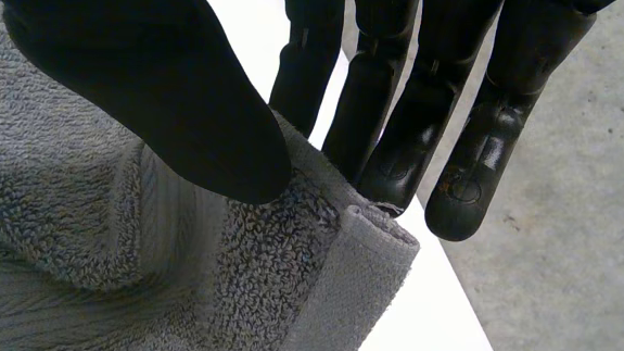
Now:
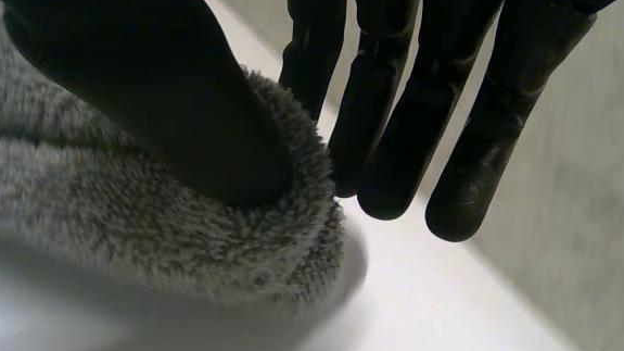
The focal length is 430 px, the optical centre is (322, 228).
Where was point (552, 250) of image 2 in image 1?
[483, 219]
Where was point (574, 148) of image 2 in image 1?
[534, 133]
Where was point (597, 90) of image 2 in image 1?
[572, 85]
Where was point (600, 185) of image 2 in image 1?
[543, 173]
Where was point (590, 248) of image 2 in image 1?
[515, 226]
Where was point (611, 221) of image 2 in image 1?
[540, 208]
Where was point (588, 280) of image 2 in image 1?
[503, 253]
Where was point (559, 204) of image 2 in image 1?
[503, 180]
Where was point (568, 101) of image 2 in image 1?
[544, 87]
